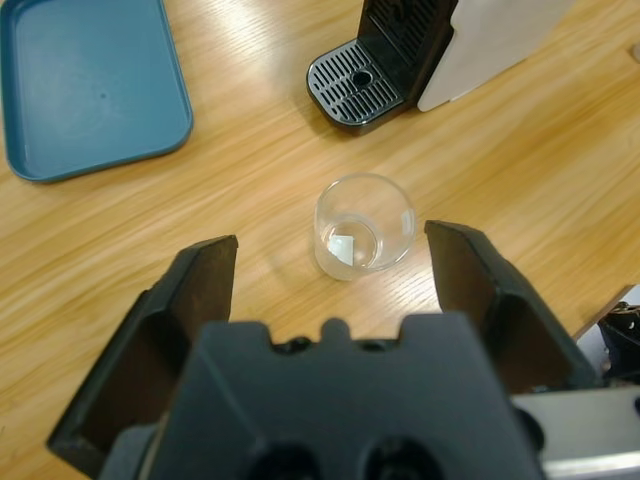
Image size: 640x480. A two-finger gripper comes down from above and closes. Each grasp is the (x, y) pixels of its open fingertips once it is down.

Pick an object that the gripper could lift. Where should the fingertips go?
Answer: [[316, 197], [406, 262]]

